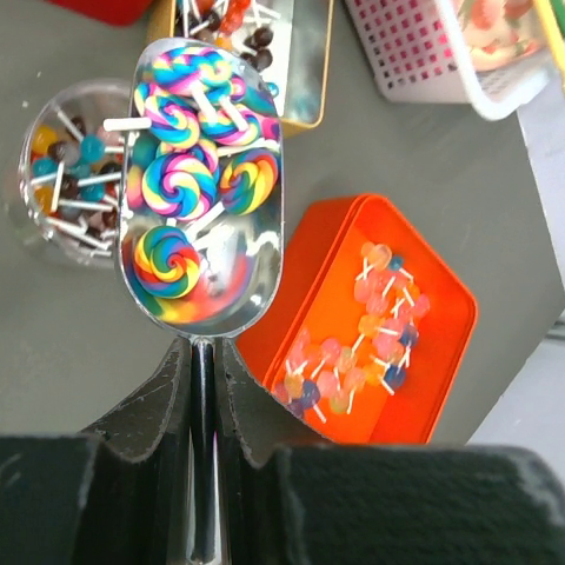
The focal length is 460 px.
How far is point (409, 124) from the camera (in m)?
0.451
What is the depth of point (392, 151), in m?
0.442
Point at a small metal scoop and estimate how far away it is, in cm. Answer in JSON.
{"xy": [239, 247], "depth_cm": 14.1}
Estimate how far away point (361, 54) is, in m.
0.413
